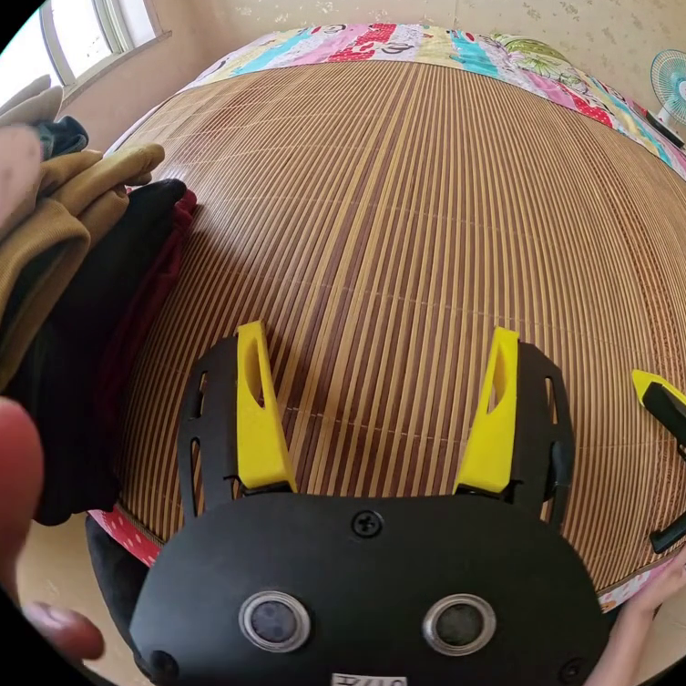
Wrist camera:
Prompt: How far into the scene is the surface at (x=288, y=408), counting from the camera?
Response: 15.6 centimetres

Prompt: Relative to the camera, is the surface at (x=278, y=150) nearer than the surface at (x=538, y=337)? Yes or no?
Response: no

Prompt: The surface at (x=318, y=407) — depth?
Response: 15.4 centimetres

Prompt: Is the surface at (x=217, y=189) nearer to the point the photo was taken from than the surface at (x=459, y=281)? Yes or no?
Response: no

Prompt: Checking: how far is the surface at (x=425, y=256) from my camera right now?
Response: 18.0 centimetres

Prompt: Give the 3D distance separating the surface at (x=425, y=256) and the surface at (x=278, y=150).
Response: 21.9 centimetres

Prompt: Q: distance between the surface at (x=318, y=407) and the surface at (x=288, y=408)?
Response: 1.9 centimetres

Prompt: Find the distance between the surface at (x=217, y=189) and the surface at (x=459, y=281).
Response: 26.6 centimetres

